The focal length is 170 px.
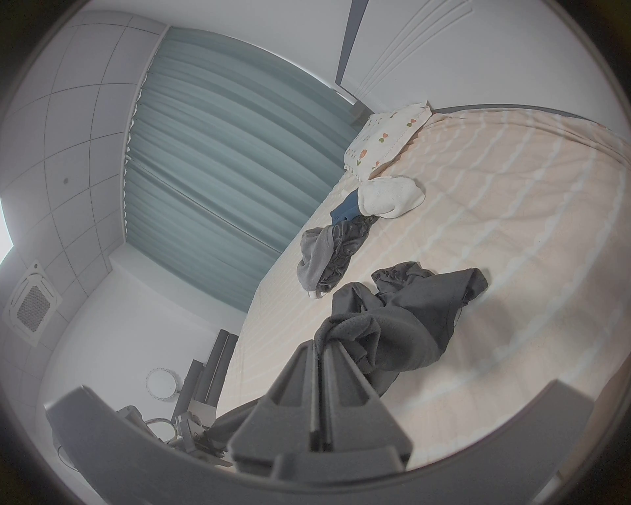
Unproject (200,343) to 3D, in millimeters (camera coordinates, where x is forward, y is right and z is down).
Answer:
(2341, -1933, 1529)

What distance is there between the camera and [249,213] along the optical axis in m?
1.799

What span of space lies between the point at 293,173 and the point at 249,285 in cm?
179.2

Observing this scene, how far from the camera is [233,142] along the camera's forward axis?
53.26 inches

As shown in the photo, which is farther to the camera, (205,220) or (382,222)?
(205,220)

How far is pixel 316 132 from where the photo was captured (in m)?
1.319

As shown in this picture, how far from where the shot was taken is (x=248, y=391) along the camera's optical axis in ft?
2.087

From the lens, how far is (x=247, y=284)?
248.8cm

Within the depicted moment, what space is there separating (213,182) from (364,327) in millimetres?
2027

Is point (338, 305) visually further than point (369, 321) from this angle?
Yes

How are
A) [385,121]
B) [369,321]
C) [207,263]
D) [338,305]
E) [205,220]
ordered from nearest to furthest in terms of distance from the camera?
[369,321] < [338,305] < [385,121] < [205,220] < [207,263]

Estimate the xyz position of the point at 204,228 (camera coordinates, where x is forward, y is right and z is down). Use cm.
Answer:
(192.1, -140.0, -31.0)

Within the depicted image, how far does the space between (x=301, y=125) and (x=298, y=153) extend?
25.1 cm

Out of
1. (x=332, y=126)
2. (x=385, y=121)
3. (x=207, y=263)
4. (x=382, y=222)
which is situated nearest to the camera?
(x=382, y=222)

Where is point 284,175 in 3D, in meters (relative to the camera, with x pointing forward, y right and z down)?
(1.553, -0.295, -0.742)

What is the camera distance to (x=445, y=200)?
11.98 inches

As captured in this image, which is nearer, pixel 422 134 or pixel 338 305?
pixel 338 305

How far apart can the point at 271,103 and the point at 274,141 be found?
13.80 inches

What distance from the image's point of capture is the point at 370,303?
0.320 m

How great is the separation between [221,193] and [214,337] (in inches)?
95.00

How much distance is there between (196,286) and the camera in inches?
102.44

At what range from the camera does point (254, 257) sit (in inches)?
85.17

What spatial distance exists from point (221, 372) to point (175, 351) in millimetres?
873
